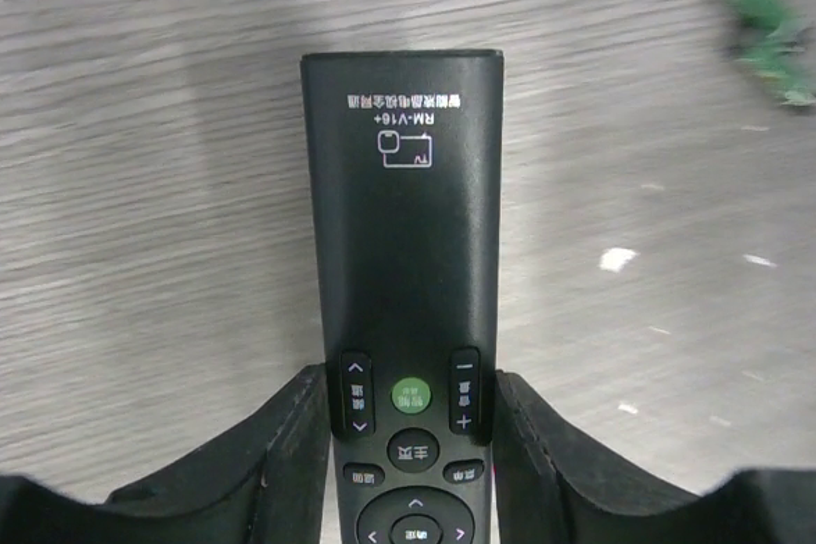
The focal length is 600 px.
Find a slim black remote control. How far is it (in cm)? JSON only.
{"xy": [403, 109], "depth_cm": 11.6}
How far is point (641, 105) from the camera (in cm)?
19.7
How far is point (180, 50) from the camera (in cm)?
15.4
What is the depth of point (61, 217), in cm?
15.8
